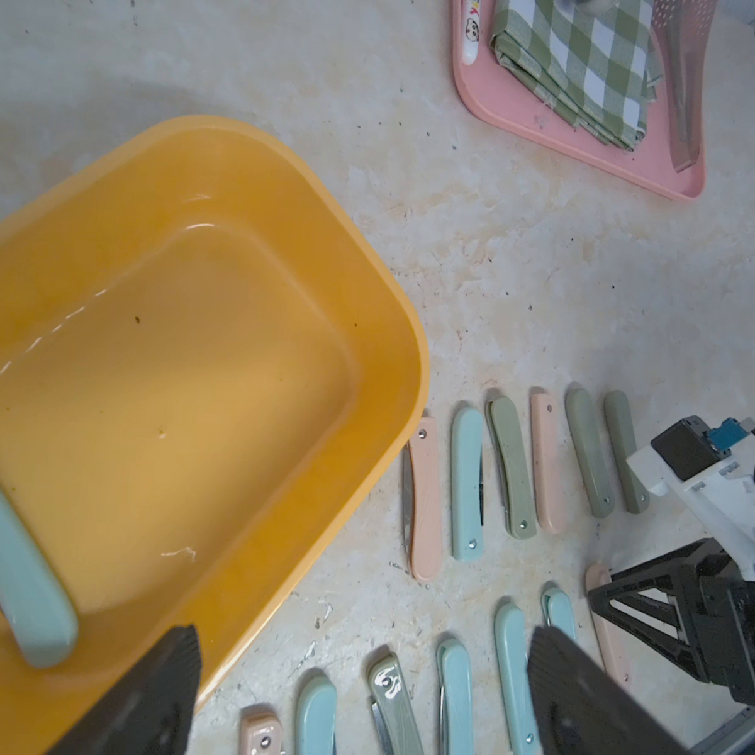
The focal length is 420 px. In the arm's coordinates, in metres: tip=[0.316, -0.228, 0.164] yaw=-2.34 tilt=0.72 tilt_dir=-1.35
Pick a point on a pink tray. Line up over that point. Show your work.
Pink tray: pixel (498, 100)
Going straight down, the gripper lands at: (229, 524)
Gap right in the image ≈ 0.200 m
Gap up in the image ≈ 0.294 m
Image right, in the arm's axes = (cos(yaw), sin(yaw)) = (cos(-2.34), sin(-2.34)) = (-0.696, -0.718)
Image up, in the arm's axes = (-sin(yaw), cos(yaw)) = (0.718, -0.696)
Move = gap right × image right + gap up × image up = 0.200 × (-0.696, -0.718) + 0.294 × (0.718, -0.696) = (0.072, -0.348) m
Goal = tip + move = (0.316, -0.228) + (0.072, -0.348) = (0.388, -0.576) m
Length of the move = √(0.072² + (-0.348)²) = 0.355 m
Lined up before the move (within 0.02 m)? 0.355 ≥ 0.02, so no
